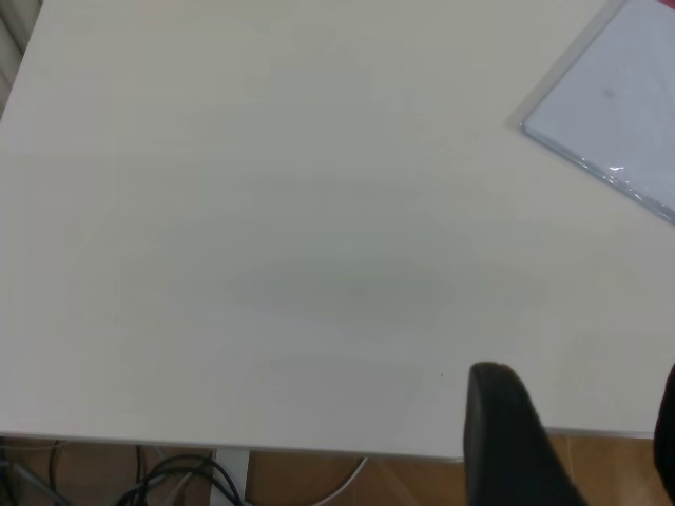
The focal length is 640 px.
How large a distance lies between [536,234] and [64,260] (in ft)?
1.240

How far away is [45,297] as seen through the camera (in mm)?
498

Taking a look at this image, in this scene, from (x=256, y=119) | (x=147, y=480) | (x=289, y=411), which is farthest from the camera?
(x=147, y=480)

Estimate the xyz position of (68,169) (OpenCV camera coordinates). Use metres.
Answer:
(-0.233, -0.077, 0.549)

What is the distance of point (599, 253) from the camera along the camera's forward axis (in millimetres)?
525

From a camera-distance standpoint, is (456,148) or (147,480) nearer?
(456,148)

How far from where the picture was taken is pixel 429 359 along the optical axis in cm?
48.4

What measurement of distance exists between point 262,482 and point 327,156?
84.4 cm

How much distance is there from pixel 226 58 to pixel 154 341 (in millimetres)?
277

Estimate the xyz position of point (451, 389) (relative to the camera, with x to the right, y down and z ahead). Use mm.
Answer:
(79, 95, 474)

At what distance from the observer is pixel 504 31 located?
0.625 meters

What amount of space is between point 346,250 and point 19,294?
0.253 metres

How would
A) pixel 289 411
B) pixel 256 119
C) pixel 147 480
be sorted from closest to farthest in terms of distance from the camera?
pixel 289 411 < pixel 256 119 < pixel 147 480

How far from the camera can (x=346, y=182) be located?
54.9 centimetres

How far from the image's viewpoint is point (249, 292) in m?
0.504

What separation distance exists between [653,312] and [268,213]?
0.314m

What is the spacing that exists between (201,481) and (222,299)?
850 millimetres

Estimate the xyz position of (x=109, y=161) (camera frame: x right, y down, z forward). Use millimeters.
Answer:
(-200, -84, 553)

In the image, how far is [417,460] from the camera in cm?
45.8

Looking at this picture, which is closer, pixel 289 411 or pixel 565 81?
pixel 289 411

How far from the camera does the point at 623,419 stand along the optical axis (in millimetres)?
468

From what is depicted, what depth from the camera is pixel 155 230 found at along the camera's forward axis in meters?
0.525
